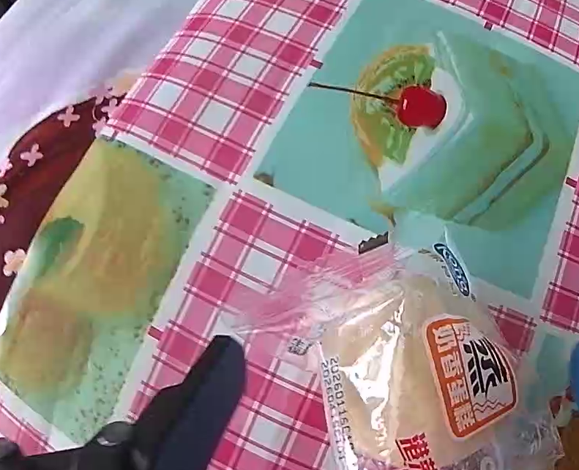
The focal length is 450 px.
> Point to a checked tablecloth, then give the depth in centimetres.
(290,40), 18.4 centimetres
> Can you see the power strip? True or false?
false
